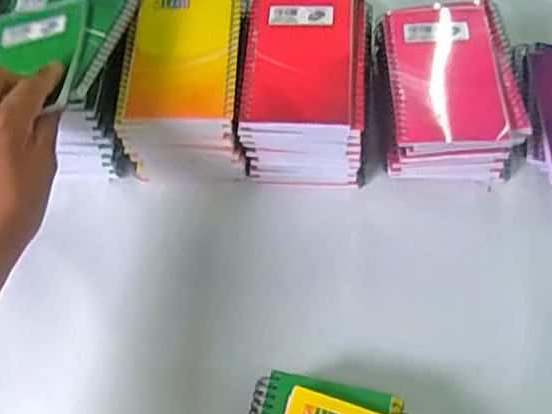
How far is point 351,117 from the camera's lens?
1.532 feet

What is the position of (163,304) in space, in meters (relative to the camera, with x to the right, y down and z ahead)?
(-0.086, 0.075, 0.490)

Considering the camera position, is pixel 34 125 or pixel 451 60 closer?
pixel 34 125

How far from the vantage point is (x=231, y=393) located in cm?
46.1

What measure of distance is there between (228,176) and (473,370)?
0.246m

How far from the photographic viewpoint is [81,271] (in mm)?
509

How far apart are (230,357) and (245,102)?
188 mm

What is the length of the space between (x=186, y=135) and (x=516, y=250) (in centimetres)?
27.6

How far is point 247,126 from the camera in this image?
469 millimetres

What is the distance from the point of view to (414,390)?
46.1cm

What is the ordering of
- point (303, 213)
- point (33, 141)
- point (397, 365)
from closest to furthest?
point (33, 141) → point (397, 365) → point (303, 213)

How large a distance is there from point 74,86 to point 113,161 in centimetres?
10.5

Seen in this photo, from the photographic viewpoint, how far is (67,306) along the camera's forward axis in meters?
0.495

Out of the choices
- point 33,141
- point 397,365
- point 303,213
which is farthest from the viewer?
point 303,213

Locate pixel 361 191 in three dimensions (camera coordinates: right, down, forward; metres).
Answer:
(0.071, -0.013, 0.532)

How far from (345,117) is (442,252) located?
0.451ft

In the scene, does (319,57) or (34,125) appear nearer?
(34,125)

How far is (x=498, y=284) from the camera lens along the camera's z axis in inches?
19.54

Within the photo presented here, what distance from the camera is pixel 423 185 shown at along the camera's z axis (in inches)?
21.05

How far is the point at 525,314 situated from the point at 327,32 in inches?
10.40

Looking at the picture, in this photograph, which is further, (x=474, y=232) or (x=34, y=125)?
(x=474, y=232)

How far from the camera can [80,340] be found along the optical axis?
482mm

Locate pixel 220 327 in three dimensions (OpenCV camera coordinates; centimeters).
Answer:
(-4.2, 9.1, 48.0)
